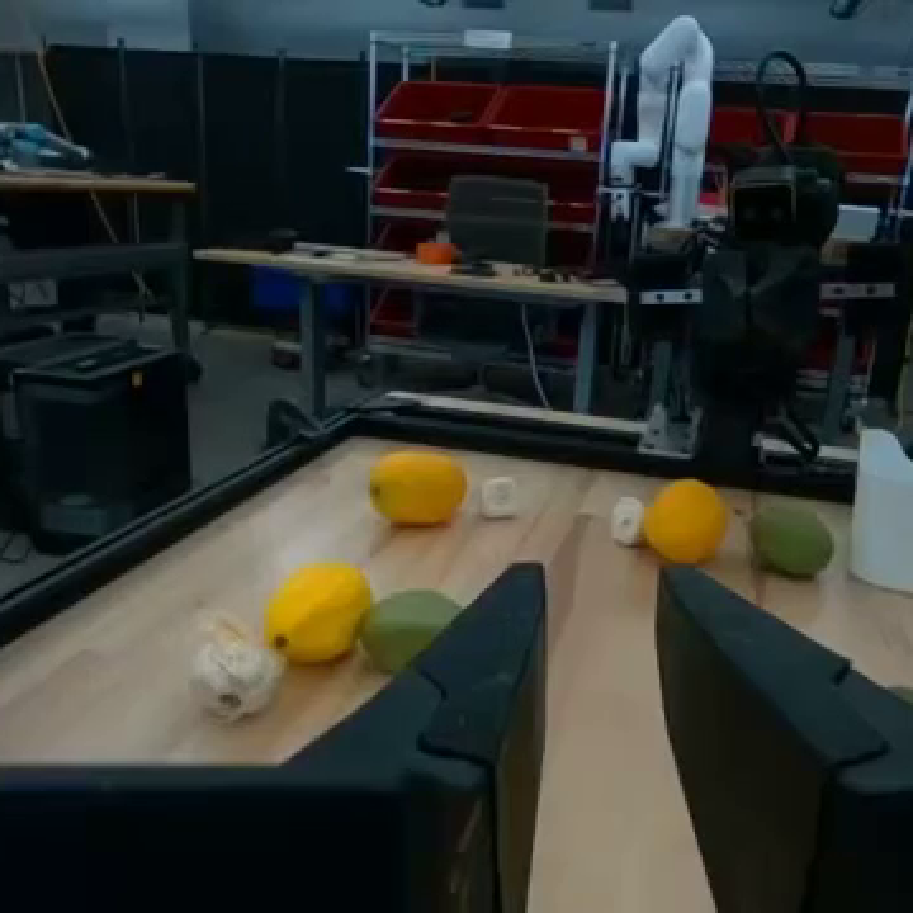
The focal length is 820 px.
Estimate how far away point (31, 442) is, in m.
2.217
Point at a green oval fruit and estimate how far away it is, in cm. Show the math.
Location: (795, 546)
Edge pixels: (748, 531), (832, 548)
Size in the image = √((832 − 748)² + (548 − 531)²) = 86 px
Real size ≈ 5.8 cm
Depth = focal length × real size ÷ size in the image = 820 × 5.8 ÷ 86 = 55.3 cm
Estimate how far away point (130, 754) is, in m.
0.356
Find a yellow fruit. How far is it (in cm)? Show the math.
Location: (320, 599)
Edge pixels: (265, 613), (363, 613)
Size in the image = 363 − 265 = 98 px
Real size ≈ 5.0 cm
Depth = focal length × real size ÷ size in the image = 820 × 5.0 ÷ 98 = 41.8 cm
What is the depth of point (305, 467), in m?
0.716
